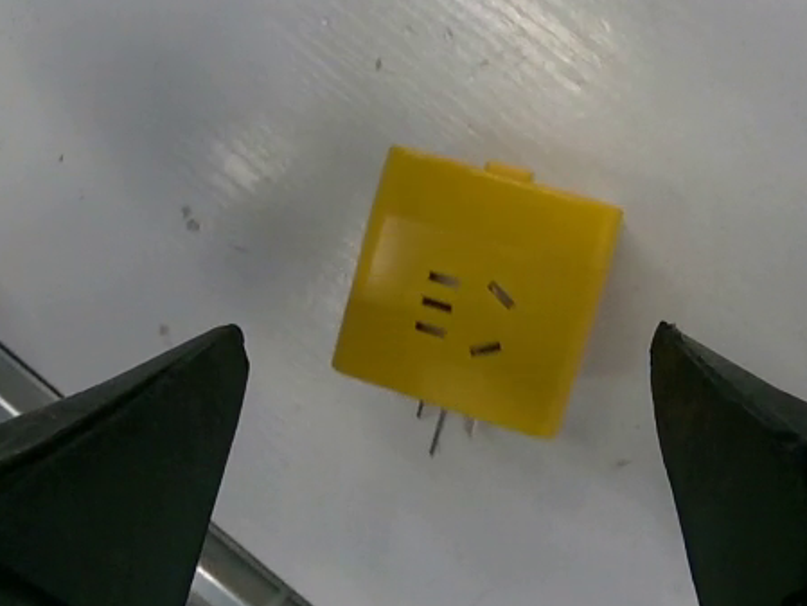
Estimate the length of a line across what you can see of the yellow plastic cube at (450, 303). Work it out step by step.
True size ≈ 5.8 cm
Edges: (355, 277), (587, 342)
Apparent size = √((587 - 355)² + (342 - 277)²) = 241 px
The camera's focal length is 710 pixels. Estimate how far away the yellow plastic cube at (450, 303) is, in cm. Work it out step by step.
Distance from the camera = focal length · true size / apparent size = 710 · 5.8 / 241 = 17.1 cm
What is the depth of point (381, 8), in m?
0.22
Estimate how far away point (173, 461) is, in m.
0.12
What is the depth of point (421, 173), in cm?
16.8
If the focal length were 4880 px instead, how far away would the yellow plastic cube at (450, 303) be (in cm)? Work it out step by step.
Distance from the camera = focal length · true size / apparent size = 4880 · 5.8 / 241 = 117.4 cm
